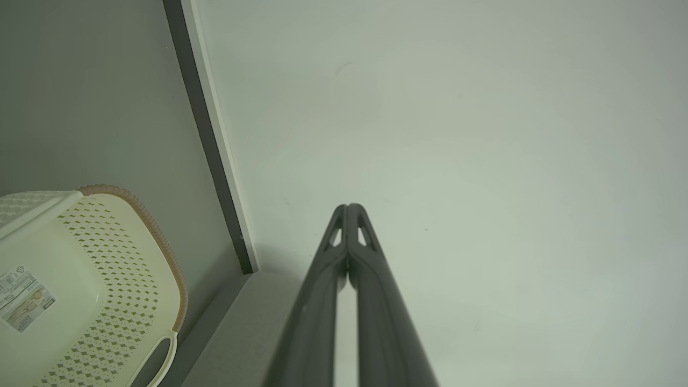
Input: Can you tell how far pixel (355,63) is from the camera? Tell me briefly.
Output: Its depth is about 37.3 cm.
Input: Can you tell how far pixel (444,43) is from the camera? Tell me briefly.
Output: Its depth is about 33.1 cm.
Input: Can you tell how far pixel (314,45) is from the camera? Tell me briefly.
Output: Its depth is about 38.3 cm.
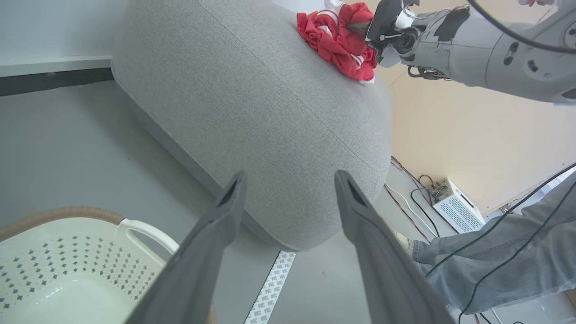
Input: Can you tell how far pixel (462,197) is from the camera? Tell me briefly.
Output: Its depth is about 131.7 cm.
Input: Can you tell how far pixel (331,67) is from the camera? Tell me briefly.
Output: Its depth is about 41.7 cm.
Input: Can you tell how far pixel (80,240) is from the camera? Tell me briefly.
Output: Its depth is about 23.1 cm.
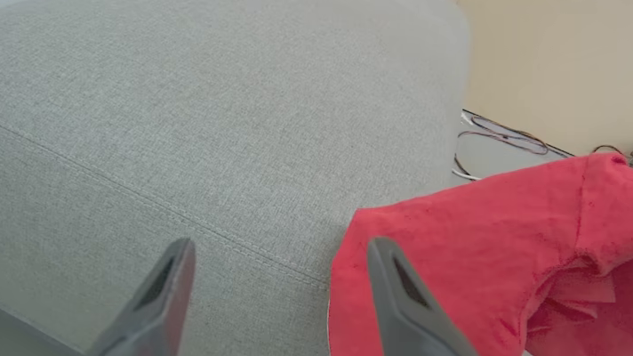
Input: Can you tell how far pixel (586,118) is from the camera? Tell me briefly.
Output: Its depth is about 141.1 cm.
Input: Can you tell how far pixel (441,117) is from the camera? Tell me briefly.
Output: Its depth is about 55.1 cm.
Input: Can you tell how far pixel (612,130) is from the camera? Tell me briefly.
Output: Its depth is about 141.0 cm.
